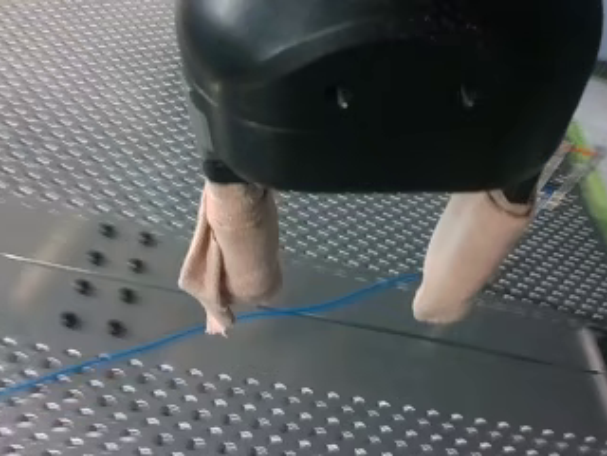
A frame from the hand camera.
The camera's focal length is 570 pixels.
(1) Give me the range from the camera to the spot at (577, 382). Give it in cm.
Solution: 49.3 cm.
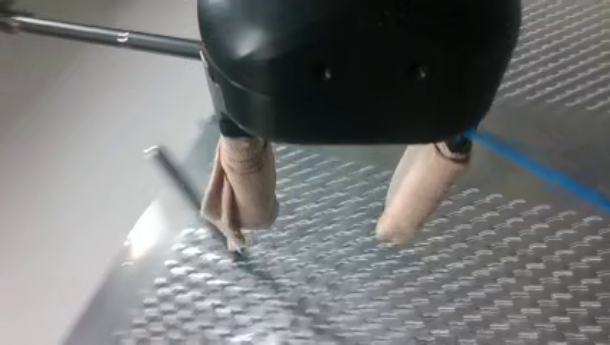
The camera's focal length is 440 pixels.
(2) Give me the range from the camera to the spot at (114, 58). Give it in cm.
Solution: 65.9 cm.
